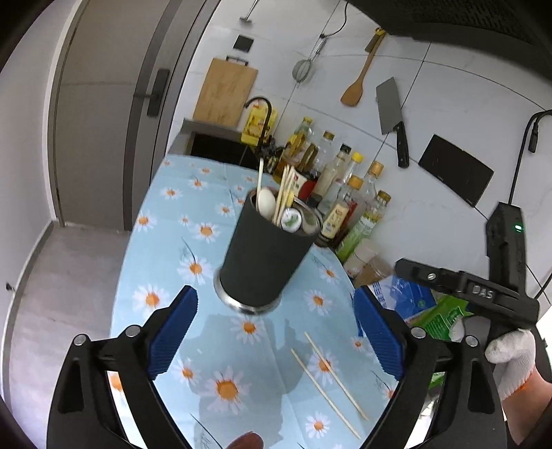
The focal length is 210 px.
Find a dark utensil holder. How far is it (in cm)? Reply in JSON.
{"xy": [263, 256], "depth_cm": 25.3}
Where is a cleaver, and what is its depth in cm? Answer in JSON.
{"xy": [386, 92], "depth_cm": 46.0}
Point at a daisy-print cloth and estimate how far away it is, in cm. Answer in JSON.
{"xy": [234, 376], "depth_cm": 22.2}
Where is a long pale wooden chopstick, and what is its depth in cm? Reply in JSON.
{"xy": [296, 356], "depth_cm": 27.8}
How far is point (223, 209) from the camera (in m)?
0.509
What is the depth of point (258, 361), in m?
0.252
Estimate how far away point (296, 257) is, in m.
0.267
